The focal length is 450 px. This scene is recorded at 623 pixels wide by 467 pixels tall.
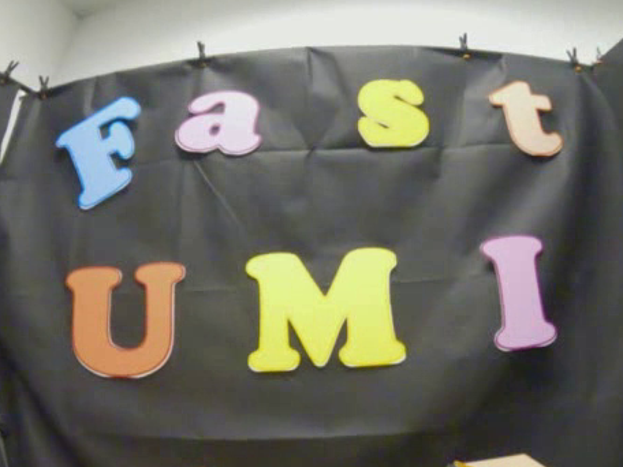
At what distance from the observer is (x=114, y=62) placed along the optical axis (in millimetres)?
1644

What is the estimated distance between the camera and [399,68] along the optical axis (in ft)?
4.297

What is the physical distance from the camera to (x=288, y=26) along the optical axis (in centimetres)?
153.8

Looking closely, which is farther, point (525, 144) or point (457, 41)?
point (457, 41)

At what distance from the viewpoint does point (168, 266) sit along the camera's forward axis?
1113mm

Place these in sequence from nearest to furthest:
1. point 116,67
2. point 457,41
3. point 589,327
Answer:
1. point 589,327
2. point 457,41
3. point 116,67

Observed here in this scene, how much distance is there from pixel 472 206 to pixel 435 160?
0.180 m

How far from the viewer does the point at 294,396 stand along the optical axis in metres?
0.948

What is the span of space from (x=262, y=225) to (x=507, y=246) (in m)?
0.624

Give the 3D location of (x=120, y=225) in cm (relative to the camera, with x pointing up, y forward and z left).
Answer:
(4.1, 118.4, 53.2)

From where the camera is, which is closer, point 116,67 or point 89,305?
point 89,305

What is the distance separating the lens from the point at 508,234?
1074 millimetres

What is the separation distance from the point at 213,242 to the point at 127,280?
25.8 cm

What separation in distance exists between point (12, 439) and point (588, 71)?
2247 millimetres

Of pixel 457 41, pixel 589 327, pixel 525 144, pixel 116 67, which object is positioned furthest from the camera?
pixel 116 67

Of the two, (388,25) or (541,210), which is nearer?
(541,210)

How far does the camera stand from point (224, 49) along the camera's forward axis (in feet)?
4.989

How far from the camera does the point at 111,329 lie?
1.053 metres

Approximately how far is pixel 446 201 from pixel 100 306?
95.2 cm

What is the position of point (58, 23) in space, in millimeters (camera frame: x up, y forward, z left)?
(1331, 1819, 1296)

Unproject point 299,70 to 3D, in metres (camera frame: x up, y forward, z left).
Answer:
(0.599, 1.340, 0.040)

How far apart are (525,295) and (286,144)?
782mm

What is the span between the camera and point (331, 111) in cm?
126.0
